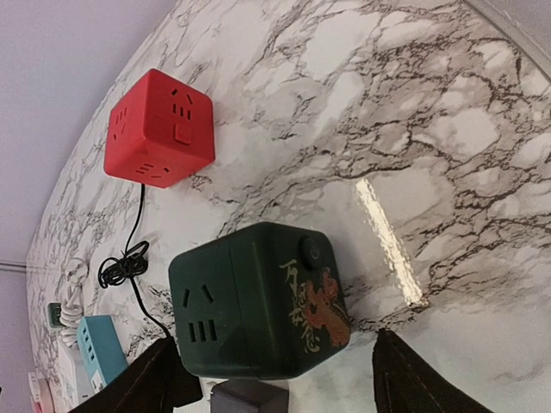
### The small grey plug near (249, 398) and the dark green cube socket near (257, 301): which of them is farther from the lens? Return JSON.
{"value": "small grey plug"}

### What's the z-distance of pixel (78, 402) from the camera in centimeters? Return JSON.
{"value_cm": 26.9}

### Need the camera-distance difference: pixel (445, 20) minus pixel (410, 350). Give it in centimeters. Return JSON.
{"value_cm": 4.1}

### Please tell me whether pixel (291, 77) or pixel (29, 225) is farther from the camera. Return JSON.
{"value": "pixel (29, 225)"}

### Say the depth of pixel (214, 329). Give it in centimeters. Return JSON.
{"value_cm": 10.2}

